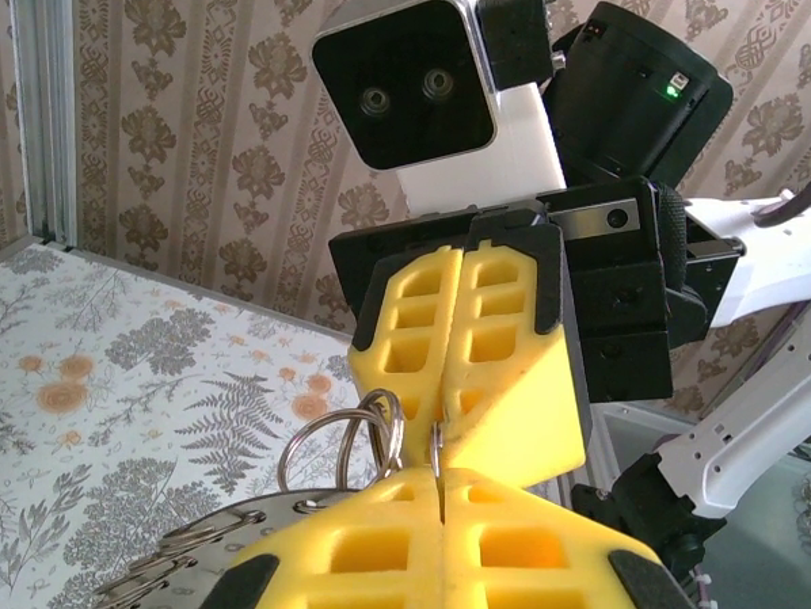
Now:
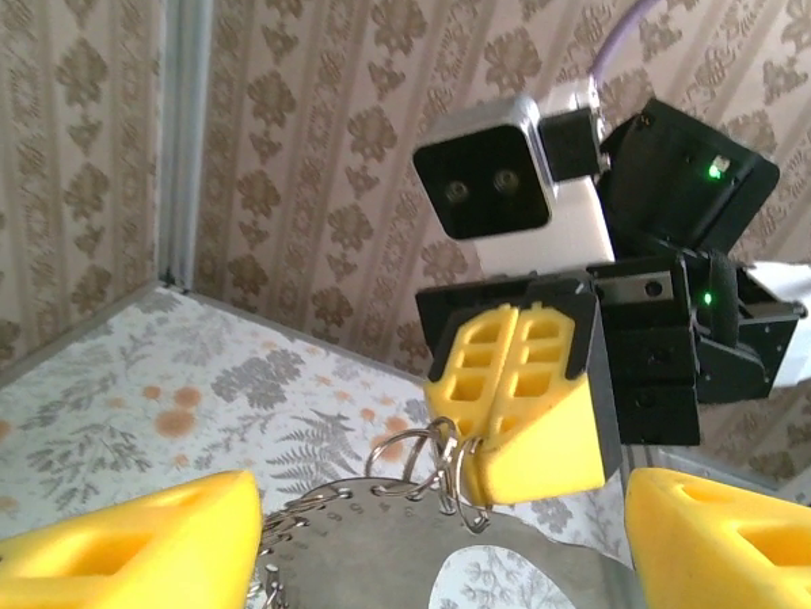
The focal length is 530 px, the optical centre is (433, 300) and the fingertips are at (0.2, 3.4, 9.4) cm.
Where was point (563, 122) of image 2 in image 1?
[507, 3]
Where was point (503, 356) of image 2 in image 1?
[450, 309]
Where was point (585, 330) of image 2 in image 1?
[551, 270]
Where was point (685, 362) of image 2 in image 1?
[656, 303]
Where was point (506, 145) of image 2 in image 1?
[437, 33]
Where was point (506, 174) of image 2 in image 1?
[437, 74]
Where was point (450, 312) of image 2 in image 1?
[375, 261]
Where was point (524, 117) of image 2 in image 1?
out of view
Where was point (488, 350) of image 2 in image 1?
[430, 304]
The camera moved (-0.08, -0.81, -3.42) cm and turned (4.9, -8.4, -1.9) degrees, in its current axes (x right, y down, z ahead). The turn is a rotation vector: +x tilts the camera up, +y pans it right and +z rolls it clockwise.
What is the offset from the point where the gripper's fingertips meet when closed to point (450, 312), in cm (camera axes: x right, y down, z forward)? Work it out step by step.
Same point in image 1: (375, 261)
Lens distortion: small
With the camera's turn undone = (375, 261) rotated by (-4.9, 8.4, 1.9) degrees = (454, 306)
Parallax in y = 306 - 312 = -6 px, too small to triangulate
Estimated depth: about 20.8 cm
Right of the camera = (x - centre x) * depth / focal length = (450 - 433) * 20.8 / 530 = 0.7 cm
Down from the camera = (y - centre y) * depth / focal length = (312 - 300) * 20.8 / 530 = 0.5 cm
From the fingertips = (right, down, depth) - fingertips = (0.7, 0.5, 20.8) - (0.2, 3.4, 9.4) = (0.5, -2.9, 11.4) cm
Is that point where the fingertips would close? no
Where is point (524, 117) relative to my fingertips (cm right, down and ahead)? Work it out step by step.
Same point in image 1: out of view, so can't triangulate
Estimated depth: about 16.9 cm
Right of the camera = (x - centre x) * depth / focal length = (524 - 433) * 16.9 / 530 = 2.9 cm
Down from the camera = (y - centre y) * depth / focal length = (117 - 300) * 16.9 / 530 = -5.8 cm
From the fingertips = (right, down, depth) - fingertips = (2.9, -5.8, 16.9) - (0.2, 3.4, 9.4) = (2.7, -9.2, 7.5) cm
Is that point where the fingertips would close? no
